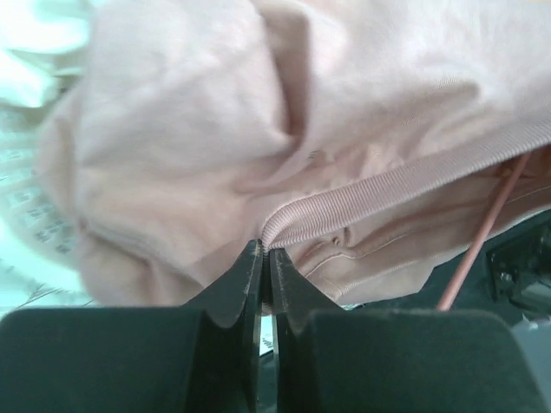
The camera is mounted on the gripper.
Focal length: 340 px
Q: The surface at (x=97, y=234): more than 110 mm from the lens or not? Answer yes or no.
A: yes
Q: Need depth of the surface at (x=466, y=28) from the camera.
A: Relative to the camera, the surface at (x=466, y=28) sits at a depth of 153 mm.
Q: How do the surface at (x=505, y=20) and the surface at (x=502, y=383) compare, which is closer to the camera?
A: In the depth comparison of the surface at (x=505, y=20) and the surface at (x=502, y=383), the closer one is the surface at (x=502, y=383).
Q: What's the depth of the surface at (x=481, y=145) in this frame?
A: Relative to the camera, the surface at (x=481, y=145) sits at a depth of 154 mm.
